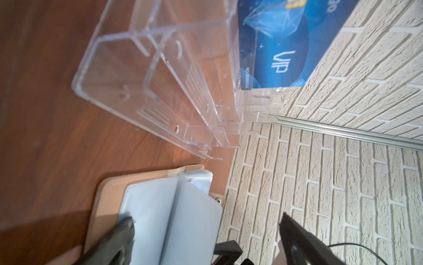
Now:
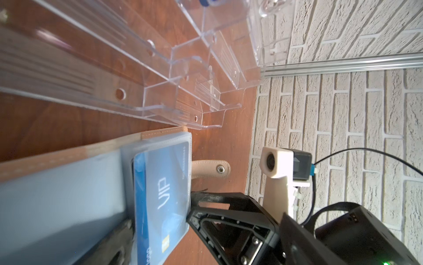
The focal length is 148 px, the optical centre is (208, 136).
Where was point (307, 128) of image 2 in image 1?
[277, 170]
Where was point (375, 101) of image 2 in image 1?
[327, 158]
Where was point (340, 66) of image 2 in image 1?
[305, 125]
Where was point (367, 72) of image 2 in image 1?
[323, 134]
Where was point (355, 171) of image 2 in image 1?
[311, 214]
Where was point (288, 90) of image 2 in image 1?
[265, 134]
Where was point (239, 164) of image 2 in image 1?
[219, 193]
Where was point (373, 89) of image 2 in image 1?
[326, 148]
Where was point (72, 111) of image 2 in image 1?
[157, 140]
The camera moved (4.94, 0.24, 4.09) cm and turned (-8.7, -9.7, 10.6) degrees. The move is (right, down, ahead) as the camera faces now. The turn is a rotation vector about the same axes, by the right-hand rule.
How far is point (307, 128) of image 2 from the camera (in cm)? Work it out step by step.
In image 1: (277, 170)
Lens distortion: small
With the camera's turn undone = (277, 170) rotated by (8.7, 9.7, -10.6) degrees = (312, 133)
Shift in x = 312 - 307 = 5 px, too small to triangulate
Estimated depth: about 59.0 cm
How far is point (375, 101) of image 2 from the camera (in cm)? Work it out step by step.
In image 1: (327, 158)
Lens distortion: small
With the camera's turn undone = (327, 158) rotated by (8.7, 9.7, -10.6) degrees = (376, 109)
Shift in y = 109 - 101 = 8 px, too small to triangulate
Estimated depth: about 51.7 cm
